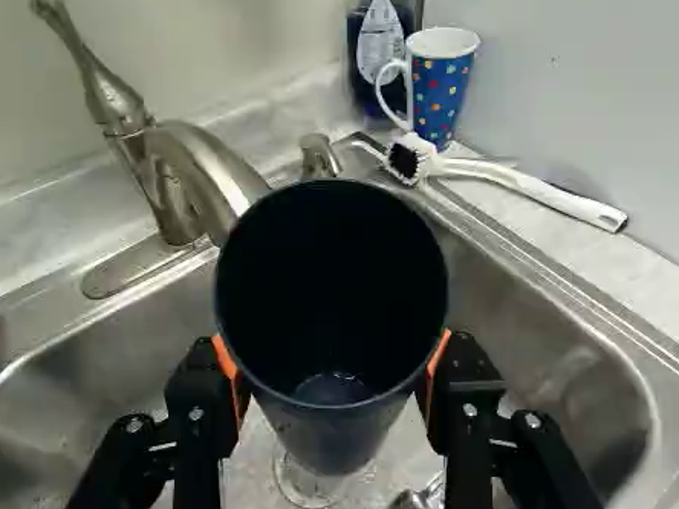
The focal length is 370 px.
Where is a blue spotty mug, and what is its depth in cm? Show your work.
Position in the image: (439, 63)
Endpoints: (382, 68), (464, 93)
Size in the image = √((464 − 382)² + (93 − 68)²) = 86 px
Actual size ≈ 11.0 cm
Depth = focal length × actual size ÷ size in the image = 370 × 11.0 ÷ 86 = 47.3 cm
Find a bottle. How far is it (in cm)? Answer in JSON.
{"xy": [381, 20], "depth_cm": 46.3}
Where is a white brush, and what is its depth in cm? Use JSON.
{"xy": [415, 161], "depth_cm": 46.6}
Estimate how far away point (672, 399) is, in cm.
30.2
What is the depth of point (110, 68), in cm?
39.7
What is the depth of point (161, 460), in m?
0.114
